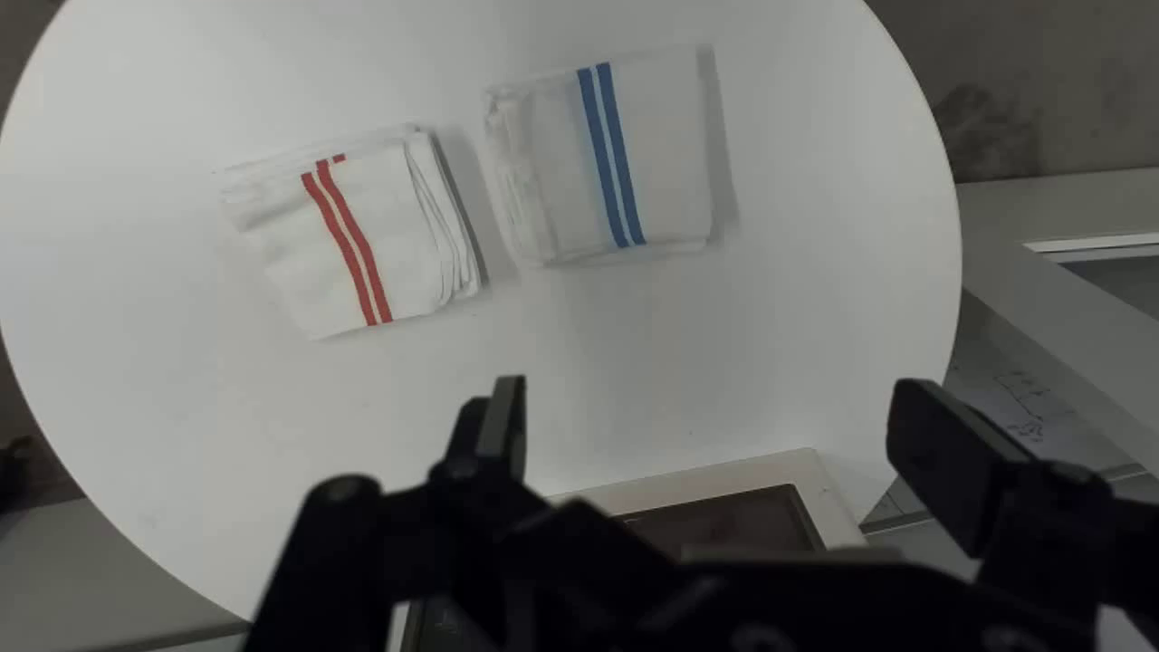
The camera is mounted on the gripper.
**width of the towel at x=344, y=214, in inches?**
about 7.0 inches

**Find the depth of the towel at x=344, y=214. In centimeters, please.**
about 54.5 centimeters

